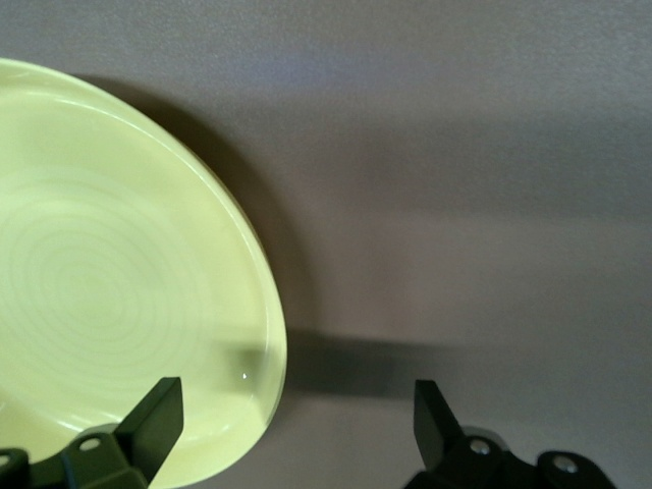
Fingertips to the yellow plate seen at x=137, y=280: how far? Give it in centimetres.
8.1cm
